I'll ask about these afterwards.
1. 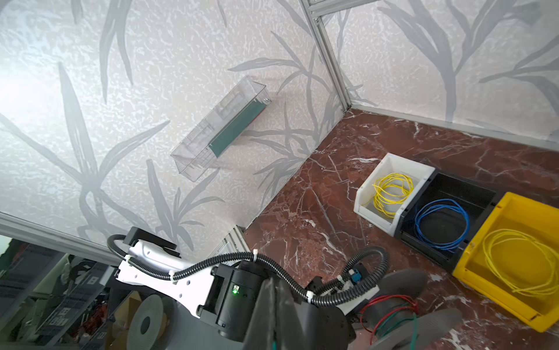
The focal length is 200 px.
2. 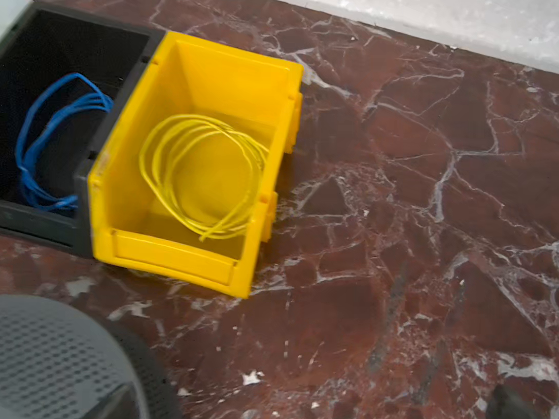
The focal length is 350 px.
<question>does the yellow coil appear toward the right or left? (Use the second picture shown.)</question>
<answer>left</answer>
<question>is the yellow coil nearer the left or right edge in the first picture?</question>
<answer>right</answer>
